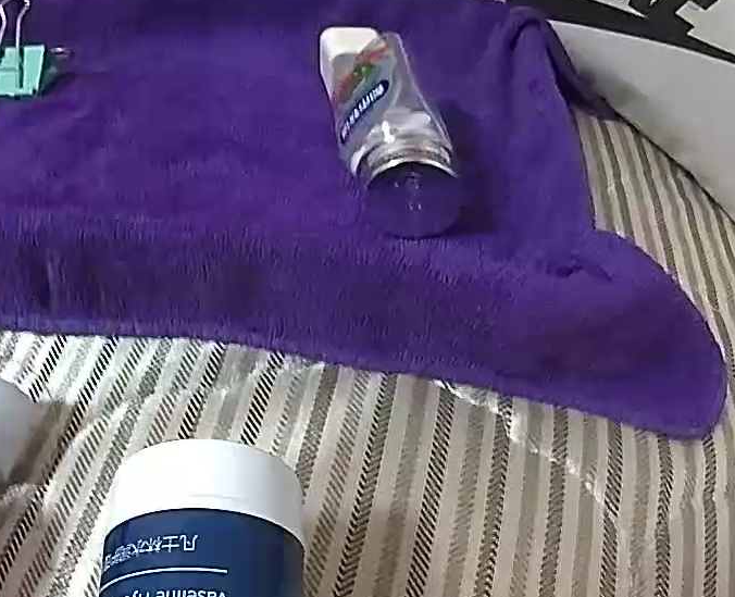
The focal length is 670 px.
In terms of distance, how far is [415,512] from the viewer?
0.153m

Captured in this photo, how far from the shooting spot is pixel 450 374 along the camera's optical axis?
17.8 cm

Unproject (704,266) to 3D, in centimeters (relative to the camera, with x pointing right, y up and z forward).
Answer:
(13.0, 2.0, 23.6)

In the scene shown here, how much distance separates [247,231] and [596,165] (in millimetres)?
176

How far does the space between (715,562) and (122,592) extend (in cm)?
14.8

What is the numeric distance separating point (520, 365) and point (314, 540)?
6.9cm

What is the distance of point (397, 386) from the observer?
0.178 m

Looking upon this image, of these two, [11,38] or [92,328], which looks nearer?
[92,328]

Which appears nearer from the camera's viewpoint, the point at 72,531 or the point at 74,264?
the point at 72,531

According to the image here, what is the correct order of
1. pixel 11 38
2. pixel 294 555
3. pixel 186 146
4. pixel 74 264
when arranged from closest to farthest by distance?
pixel 294 555 < pixel 74 264 < pixel 186 146 < pixel 11 38

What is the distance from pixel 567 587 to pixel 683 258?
14.6 cm

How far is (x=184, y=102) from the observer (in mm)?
273

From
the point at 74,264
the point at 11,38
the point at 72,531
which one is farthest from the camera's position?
the point at 11,38

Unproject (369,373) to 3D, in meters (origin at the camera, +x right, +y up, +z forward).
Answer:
(0.000, -0.020, 0.181)

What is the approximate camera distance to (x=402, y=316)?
0.165m

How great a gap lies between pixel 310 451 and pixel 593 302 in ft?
0.258

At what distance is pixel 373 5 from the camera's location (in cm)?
30.5

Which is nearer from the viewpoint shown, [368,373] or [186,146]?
[368,373]

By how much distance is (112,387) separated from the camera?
6.71 inches

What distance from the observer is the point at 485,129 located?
0.877ft

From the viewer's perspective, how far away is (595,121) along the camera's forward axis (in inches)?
11.94

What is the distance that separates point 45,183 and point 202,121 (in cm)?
6.7

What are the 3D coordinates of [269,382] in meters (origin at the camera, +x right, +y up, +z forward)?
(-0.026, -0.022, 0.176)
